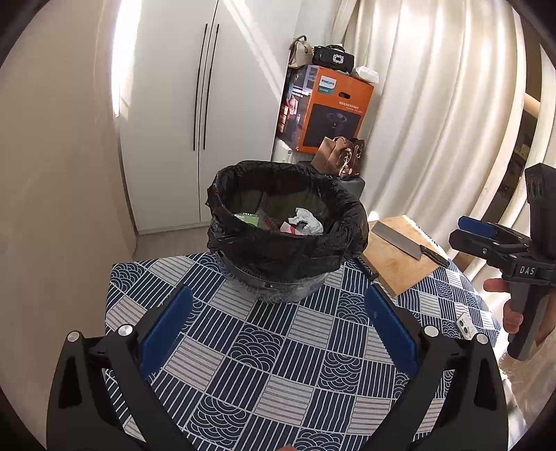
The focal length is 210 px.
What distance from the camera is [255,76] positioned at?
103.5 centimetres

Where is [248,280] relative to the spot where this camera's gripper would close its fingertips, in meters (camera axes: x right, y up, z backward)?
(-0.045, -0.054, -0.206)

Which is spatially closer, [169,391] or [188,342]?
[169,391]

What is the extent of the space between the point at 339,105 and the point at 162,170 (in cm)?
113.2

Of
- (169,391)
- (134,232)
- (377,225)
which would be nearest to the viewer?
(169,391)

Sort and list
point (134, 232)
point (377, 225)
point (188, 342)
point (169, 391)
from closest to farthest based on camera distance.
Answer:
1. point (169, 391)
2. point (188, 342)
3. point (377, 225)
4. point (134, 232)

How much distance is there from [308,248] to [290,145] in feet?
3.645

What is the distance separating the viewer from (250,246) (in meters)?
0.268

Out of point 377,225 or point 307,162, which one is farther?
point 307,162

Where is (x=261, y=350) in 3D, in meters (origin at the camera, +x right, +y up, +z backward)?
(-0.025, -0.203, -0.306)

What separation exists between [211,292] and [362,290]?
12.65 inches

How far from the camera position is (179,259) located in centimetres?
41.9

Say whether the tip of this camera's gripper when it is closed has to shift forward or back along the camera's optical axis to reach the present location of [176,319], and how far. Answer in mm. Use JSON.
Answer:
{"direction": "back", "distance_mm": 42}

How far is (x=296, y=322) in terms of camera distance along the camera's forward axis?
358 mm

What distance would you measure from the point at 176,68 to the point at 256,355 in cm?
128.1

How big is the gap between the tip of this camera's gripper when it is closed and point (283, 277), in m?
0.156

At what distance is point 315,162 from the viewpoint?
118.0 cm

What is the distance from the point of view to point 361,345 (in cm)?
33.1

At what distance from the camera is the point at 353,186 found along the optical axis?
120.5cm

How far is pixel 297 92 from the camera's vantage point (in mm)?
1077

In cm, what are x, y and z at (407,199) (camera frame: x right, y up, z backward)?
(73.0, 14.7, -103.2)

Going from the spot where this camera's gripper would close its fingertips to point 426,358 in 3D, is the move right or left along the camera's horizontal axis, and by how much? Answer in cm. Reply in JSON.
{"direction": "right", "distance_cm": 5.3}

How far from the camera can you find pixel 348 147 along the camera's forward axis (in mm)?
1042

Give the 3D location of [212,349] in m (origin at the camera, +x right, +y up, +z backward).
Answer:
(-0.104, -0.198, -0.290)

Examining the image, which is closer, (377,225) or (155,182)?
(377,225)

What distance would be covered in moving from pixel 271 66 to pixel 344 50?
44.3cm

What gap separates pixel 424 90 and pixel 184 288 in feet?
4.106
